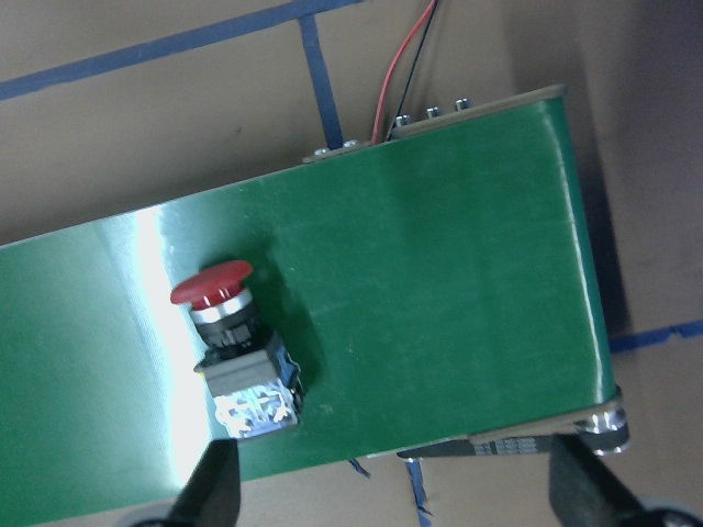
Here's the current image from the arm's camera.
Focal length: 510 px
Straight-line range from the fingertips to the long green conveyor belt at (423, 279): 103 mm.
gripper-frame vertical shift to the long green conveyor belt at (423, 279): 40 mm up.
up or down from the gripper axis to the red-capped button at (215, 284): Up.
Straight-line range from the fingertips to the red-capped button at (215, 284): 112 mm.
